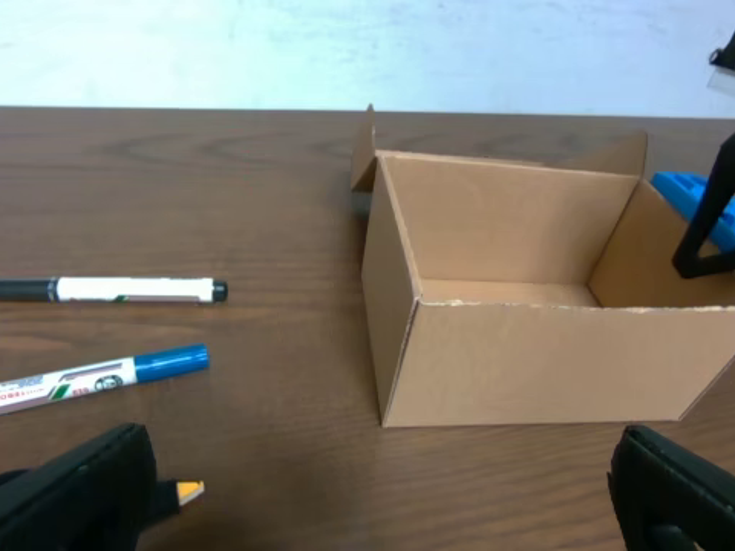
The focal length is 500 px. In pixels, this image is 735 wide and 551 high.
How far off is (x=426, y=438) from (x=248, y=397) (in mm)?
103

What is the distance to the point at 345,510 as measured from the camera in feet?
0.789

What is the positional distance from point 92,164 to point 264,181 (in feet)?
0.501

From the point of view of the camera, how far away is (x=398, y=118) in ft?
2.065

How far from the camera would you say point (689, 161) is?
65.7 cm

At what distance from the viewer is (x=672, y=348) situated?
254mm

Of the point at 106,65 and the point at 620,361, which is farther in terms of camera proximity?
the point at 106,65

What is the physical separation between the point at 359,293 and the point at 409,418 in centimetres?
11.4

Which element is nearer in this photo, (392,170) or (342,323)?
(392,170)

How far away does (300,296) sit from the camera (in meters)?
0.353

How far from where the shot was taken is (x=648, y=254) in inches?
13.45

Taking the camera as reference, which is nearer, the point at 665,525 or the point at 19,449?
the point at 665,525

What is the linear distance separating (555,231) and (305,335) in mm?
199

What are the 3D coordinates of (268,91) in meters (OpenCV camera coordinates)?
(-0.116, -0.217, 0.588)

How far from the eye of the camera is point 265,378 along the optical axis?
29.5 centimetres

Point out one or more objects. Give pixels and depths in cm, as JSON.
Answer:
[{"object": "box", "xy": [558, 360], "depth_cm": 25.1}]

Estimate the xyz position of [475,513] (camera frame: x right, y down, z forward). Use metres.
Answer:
(0.054, 0.120, 0.247)

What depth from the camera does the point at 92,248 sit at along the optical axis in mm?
363
